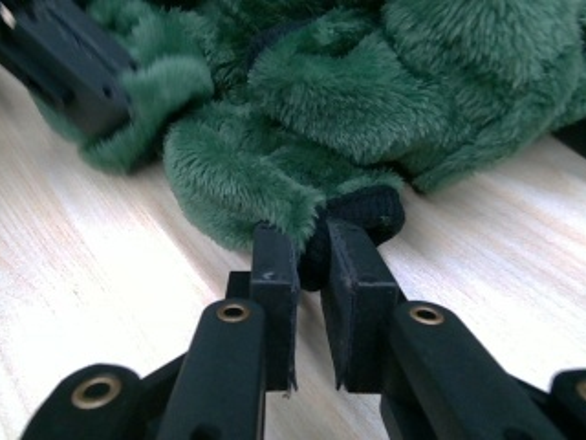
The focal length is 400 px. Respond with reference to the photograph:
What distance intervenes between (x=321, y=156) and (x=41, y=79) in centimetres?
8.7

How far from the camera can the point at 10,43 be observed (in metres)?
0.107

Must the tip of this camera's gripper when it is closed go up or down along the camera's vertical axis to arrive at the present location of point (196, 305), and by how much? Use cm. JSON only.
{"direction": "down", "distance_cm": 2.0}

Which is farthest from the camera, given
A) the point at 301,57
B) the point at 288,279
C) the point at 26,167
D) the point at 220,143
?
the point at 26,167

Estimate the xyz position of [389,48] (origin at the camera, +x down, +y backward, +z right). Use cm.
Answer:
(-5.2, -12.2, 2.9)

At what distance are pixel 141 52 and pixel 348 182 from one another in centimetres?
8.4

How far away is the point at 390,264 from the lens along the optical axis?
0.127 meters

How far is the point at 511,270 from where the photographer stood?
12.4cm

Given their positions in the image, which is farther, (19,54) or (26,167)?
(26,167)

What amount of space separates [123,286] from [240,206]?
0.199ft

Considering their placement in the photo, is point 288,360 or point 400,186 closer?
point 288,360

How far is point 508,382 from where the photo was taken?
2.09 inches

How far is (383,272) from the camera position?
0.237 ft

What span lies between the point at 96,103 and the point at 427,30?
0.324 feet

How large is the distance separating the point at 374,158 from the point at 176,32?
84 mm

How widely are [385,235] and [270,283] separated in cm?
3.8

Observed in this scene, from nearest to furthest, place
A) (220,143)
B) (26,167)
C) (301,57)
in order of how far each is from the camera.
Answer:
(220,143) → (301,57) → (26,167)

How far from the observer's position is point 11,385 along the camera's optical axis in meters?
0.113

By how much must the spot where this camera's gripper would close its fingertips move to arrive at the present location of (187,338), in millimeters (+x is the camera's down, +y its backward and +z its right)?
(29, -5, -33)

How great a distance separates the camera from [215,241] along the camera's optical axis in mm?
122

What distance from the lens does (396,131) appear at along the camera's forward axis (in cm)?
11.7

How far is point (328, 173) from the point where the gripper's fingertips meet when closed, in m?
0.024

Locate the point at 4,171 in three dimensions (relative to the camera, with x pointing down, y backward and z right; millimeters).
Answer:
(-20, -154, -117)

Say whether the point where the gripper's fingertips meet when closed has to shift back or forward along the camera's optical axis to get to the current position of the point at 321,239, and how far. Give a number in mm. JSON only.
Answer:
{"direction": "back", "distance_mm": 26}

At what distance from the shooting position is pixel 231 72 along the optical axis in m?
0.144

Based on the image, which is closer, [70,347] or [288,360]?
[288,360]

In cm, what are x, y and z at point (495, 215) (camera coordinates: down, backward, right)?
(-0.1, -13.4, 6.5)
